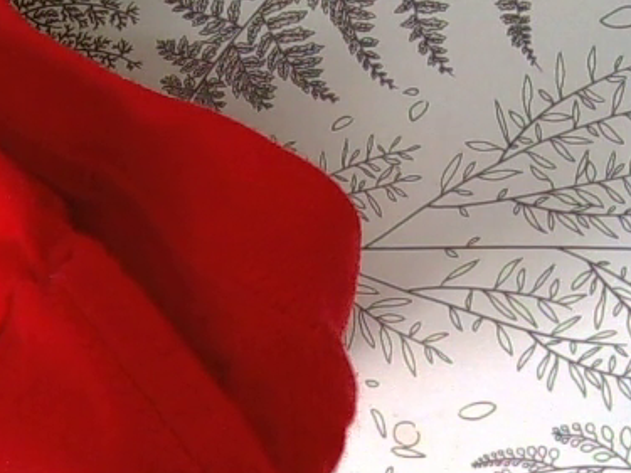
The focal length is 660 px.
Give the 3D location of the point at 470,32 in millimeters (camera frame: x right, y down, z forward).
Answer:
(33, -44, 153)

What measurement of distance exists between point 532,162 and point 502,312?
33 millimetres

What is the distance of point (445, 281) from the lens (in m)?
0.150

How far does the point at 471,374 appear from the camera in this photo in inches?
5.87

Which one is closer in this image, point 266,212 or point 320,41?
point 266,212

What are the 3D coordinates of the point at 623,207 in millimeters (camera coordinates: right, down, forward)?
(66, -6, 150)

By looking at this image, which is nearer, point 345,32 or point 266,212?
point 266,212

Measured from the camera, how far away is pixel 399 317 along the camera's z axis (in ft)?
0.493

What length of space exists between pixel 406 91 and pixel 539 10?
33mm

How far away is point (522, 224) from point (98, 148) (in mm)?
95

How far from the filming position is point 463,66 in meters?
0.152

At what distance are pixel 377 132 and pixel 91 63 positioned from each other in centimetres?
6.6

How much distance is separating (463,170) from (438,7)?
3.6 centimetres

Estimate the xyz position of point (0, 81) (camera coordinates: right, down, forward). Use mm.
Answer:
(-71, -35, 146)

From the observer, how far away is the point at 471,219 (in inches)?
5.93

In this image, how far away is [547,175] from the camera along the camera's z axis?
0.151 m

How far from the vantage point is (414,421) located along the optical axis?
0.149m

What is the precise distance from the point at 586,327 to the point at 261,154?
0.080 m

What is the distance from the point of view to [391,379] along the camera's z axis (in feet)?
0.491

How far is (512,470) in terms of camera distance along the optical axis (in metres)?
0.148
